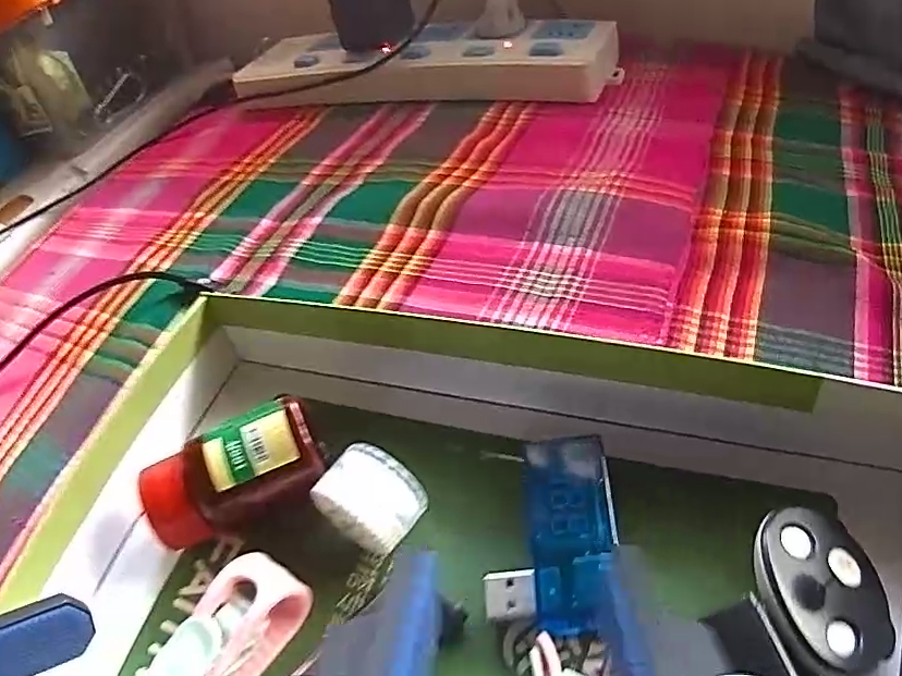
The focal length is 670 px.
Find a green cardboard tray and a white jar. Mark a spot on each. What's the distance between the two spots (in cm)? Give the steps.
Green cardboard tray: at (516, 338), depth: about 18.5 cm
White jar: at (369, 495), depth: about 16.7 cm
Offset in the image plane: about 5.6 cm
Depth offset = 18.5 - 16.7 = 1.8 cm
Distance = sqrt(offset in the image plane^2 + depth offset^2) = sqrt(5.6^2 + 1.8^2) = 5.9 cm
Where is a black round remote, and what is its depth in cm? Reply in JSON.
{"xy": [821, 599], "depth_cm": 13.7}
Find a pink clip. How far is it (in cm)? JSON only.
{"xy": [228, 637], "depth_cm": 15.2}
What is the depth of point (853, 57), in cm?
33.6
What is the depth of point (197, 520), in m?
0.17
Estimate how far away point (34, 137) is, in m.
0.44
